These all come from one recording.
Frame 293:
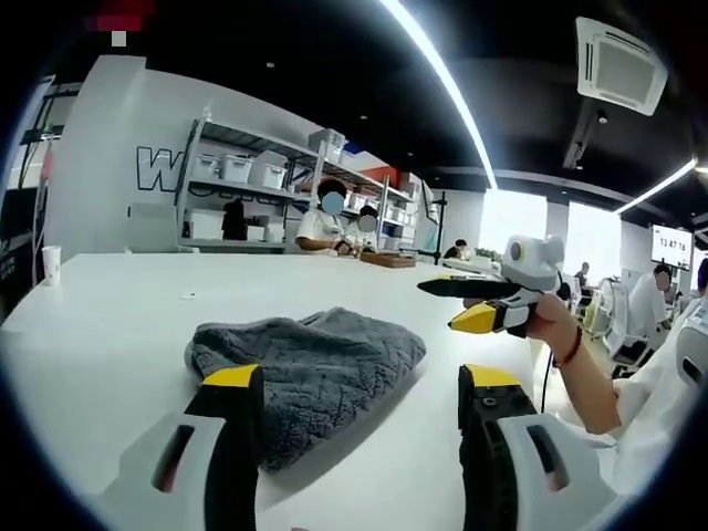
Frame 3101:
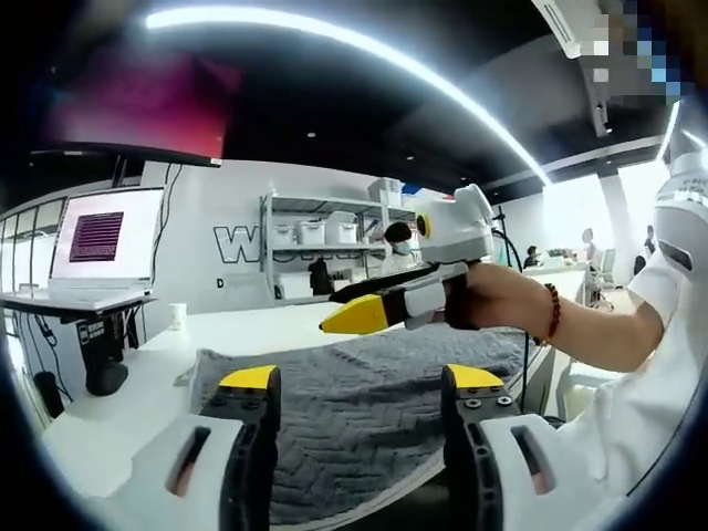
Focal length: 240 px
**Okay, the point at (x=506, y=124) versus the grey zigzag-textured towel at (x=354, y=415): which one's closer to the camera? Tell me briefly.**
The grey zigzag-textured towel at (x=354, y=415) sits closer.

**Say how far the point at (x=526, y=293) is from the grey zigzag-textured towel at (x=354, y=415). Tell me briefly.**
It's about 0.7 ft.

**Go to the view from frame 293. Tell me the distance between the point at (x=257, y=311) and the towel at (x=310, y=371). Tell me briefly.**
I'd say 0.9 ft.

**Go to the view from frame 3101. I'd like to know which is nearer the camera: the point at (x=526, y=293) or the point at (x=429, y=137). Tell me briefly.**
Going with the point at (x=526, y=293).

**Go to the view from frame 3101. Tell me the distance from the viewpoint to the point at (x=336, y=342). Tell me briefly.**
I'd say 1.4 ft.

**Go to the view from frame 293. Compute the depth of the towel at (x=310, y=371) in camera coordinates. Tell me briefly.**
That's 0.6 ft.

